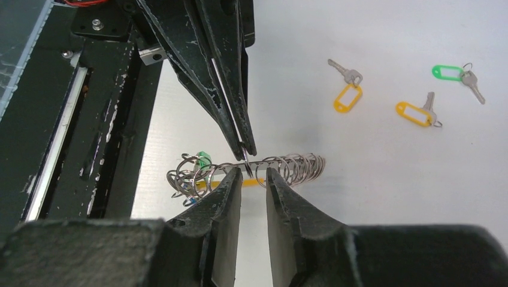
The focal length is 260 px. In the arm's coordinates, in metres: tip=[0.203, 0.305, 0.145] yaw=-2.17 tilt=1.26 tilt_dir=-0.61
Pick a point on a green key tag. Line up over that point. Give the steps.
Green key tag: pixel (443, 72)
Where the gripper would land: (246, 205)
Offset right in the image ≈ 0.282 m
Offset up in the image ≈ 0.191 m
Image right, in the arm's axes = (cos(yaw), sin(yaw)) = (cos(-2.17), sin(-2.17)) = (-0.564, -0.826)
Image up, in the arm's axes = (-sin(yaw), cos(yaw)) = (0.826, -0.564)
Move = offset right * image right + offset up * image up = 0.282 * (-0.564, -0.826) + 0.191 * (0.826, -0.564) = (-0.001, -0.341) m
Goal = tip + move = (0.203, 0.305) + (-0.001, -0.341) = (0.202, -0.036) m
Length of the move = sqrt((-0.001)^2 + (-0.341)^2) = 0.341 m
Lined up before the move (within 0.02 m)? 0.341 >= 0.02, so no
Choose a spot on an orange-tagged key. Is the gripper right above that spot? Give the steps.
Orange-tagged key: pixel (350, 95)
Where the gripper would land: (246, 205)
Offset right in the image ≈ 0.135 m
Offset up in the image ≈ 0.144 m
Image right, in the arm's axes = (cos(yaw), sin(yaw)) = (cos(-2.17), sin(-2.17)) = (-0.564, -0.826)
Image up, in the arm's axes = (-sin(yaw), cos(yaw)) = (0.826, -0.564)
Move = offset right * image right + offset up * image up = 0.135 * (-0.564, -0.826) + 0.144 * (0.826, -0.564) = (0.043, -0.193) m
Goal = tip + move = (0.203, 0.305) + (0.043, -0.193) = (0.246, 0.112) m
Length of the move = sqrt(0.043^2 + (-0.193)^2) = 0.198 m
Lined up (within 0.02 m)? 0.198 >= 0.02, so no
